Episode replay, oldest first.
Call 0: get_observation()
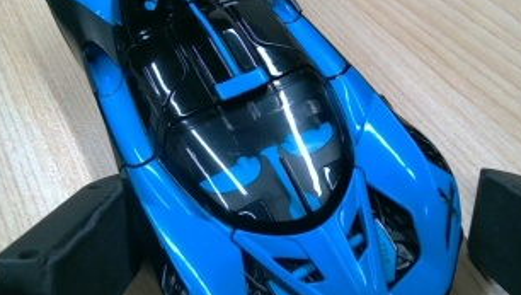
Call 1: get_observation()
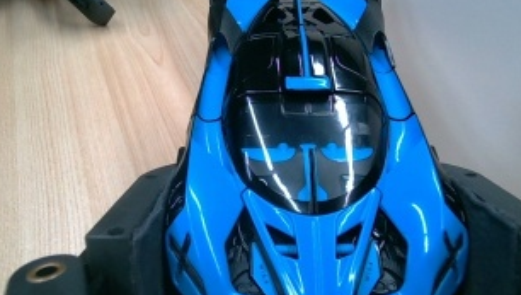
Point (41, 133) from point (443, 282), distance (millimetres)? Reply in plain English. A straight line from point (41, 133) to point (443, 282) would be 245 millimetres long.
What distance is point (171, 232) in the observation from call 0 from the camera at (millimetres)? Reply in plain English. The camera is separated from point (171, 232) in the observation from call 0 by 72 millimetres.
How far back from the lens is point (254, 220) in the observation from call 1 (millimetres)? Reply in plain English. The picture puts point (254, 220) in the observation from call 1 at a depth of 72 millimetres.
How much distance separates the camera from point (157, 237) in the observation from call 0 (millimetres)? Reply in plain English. Point (157, 237) in the observation from call 0 appears at a camera distance of 72 millimetres.
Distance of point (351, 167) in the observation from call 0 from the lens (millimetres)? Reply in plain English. Point (351, 167) in the observation from call 0 sits 74 millimetres from the camera.
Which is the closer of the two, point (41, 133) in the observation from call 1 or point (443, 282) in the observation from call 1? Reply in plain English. Of point (41, 133) in the observation from call 1 and point (443, 282) in the observation from call 1, the one in front from the camera's view is point (443, 282) in the observation from call 1.
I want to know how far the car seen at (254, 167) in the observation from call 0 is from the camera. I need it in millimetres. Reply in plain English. The camera is separated from the car seen at (254, 167) in the observation from call 0 by 74 millimetres.
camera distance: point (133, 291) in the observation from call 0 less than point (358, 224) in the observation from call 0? nope
